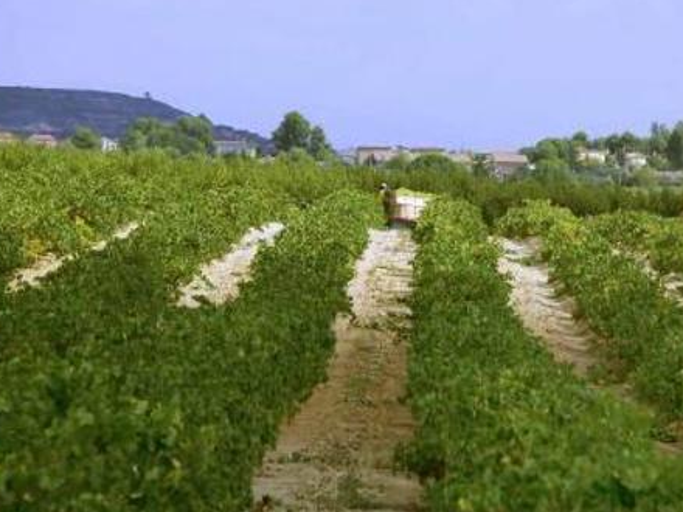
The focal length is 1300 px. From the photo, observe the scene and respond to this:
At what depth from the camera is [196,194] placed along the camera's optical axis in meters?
31.8

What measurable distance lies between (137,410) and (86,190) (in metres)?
20.7

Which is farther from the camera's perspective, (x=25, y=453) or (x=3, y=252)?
(x=3, y=252)

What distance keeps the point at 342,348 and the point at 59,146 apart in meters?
25.9

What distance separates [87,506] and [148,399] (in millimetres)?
1349

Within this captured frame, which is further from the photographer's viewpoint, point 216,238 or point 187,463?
point 216,238

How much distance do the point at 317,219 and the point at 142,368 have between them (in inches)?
672

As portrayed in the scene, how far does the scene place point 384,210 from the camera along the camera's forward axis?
122 feet

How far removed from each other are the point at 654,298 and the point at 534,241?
1672 cm

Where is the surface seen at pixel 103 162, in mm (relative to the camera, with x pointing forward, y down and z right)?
(35484, -2552, -6471)

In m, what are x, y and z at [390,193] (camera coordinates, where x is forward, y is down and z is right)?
(38.12, -1.84, 1.43)

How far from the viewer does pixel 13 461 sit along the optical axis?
4825mm

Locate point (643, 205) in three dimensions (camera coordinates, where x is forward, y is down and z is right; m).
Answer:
(40.66, -1.58, 9.45)

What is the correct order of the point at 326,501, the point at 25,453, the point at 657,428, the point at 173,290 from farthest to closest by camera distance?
the point at 173,290
the point at 657,428
the point at 326,501
the point at 25,453

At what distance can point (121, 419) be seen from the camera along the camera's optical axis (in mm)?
5574

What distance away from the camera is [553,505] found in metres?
5.12

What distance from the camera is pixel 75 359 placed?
6971mm

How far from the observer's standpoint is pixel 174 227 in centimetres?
2065

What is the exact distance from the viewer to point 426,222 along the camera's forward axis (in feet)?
94.5

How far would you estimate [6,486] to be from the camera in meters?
4.76

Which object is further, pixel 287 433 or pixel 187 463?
pixel 287 433

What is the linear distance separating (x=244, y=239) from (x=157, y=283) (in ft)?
44.8

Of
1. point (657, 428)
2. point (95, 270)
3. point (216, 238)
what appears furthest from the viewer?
point (216, 238)
